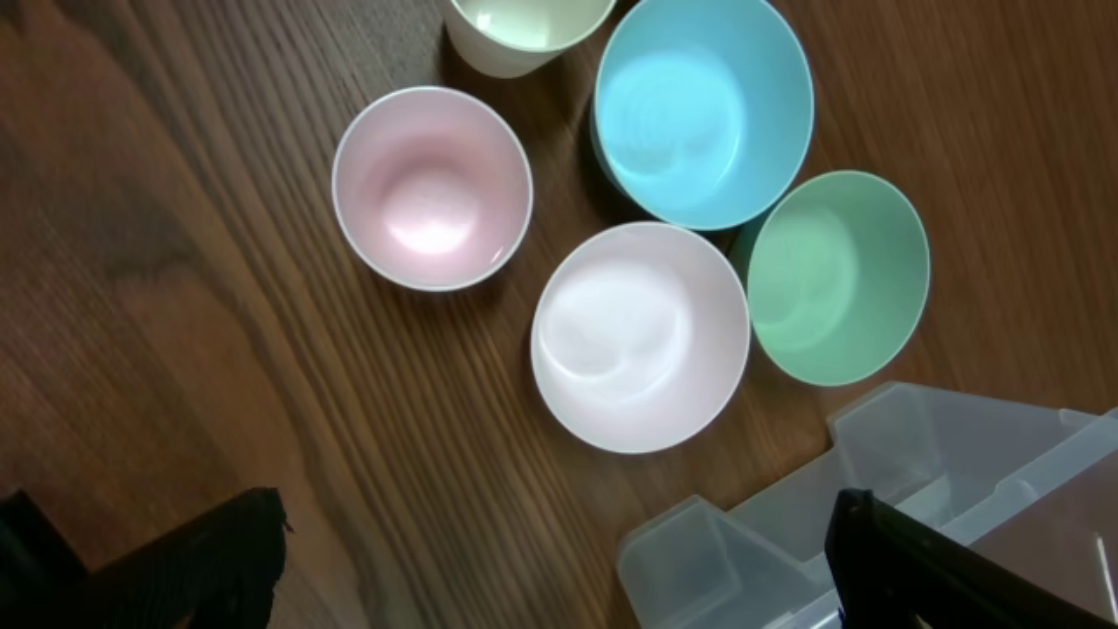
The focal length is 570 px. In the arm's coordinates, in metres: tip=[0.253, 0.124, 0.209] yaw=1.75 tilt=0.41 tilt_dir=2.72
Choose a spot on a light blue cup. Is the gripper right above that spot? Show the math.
Light blue cup: pixel (704, 98)
Where the gripper would land: (460, 328)
Error right in the image ~ 0.139 m
Error up in the image ~ 0.130 m
Image right, in the arm's axes = (cos(yaw), sin(yaw)) = (cos(1.75), sin(1.75)) = (-0.178, 0.984)
Image up, in the arm's axes = (-sin(yaw), cos(yaw)) = (-0.984, -0.178)
Move = error right * image right + error up * image up = 0.139 * (-0.178, 0.984) + 0.130 * (-0.984, -0.178) = (-0.153, 0.114) m
Target = tip + move = (0.253, 0.124) + (-0.153, 0.114) = (0.100, 0.238) m
Length of the move = sqrt((-0.153)**2 + 0.114**2) = 0.191 m
Lined up (within 0.02 m)? 0.191 >= 0.02, so no
